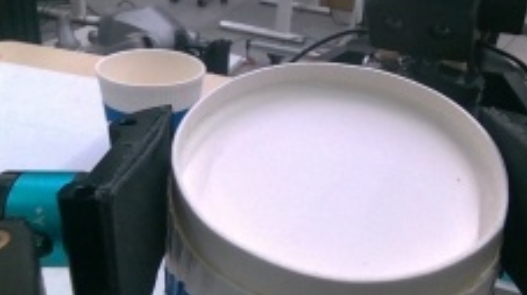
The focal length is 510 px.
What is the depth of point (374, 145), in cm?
9.9
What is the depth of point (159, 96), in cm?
34.8
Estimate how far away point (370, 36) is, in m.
0.203
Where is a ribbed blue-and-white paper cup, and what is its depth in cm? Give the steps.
Location: (342, 180)
Endpoints: (171, 237), (498, 243)
Size in the image = sqrt((498 - 171)**2 + (243 - 237)**2) = 327 px
Actual size ~ 5.3 cm
Distance from the camera = focal length * actual size / size in the image = 510 * 5.3 / 327 = 8.3 cm
